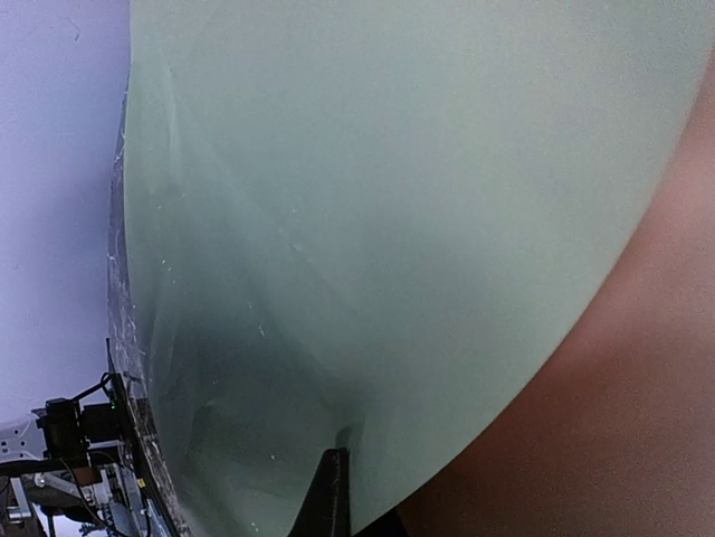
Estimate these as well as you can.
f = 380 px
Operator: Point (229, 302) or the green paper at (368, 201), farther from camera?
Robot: Point (229, 302)
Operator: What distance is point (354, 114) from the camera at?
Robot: ~91 mm
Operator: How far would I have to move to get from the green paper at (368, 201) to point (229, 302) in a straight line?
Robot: ~75 mm
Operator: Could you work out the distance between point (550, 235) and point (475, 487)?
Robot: ~54 mm
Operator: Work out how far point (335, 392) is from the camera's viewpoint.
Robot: ~99 mm
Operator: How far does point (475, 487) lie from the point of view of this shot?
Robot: ~69 mm
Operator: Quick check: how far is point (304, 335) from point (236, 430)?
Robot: ~64 mm
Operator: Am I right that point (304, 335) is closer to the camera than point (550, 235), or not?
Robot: No
